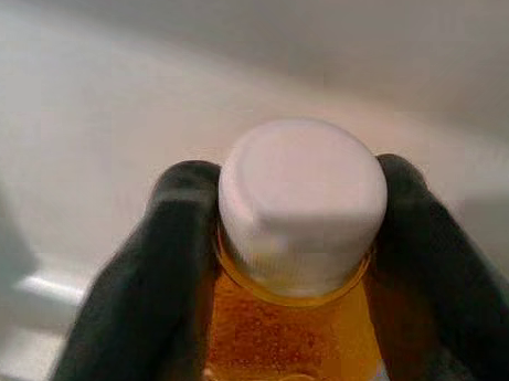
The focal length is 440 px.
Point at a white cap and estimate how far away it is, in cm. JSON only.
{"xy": [303, 191], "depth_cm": 7.2}
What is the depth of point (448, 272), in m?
0.063
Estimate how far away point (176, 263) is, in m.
0.063
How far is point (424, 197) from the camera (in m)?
0.077
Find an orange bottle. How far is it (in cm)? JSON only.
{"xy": [293, 357], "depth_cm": 9.4}
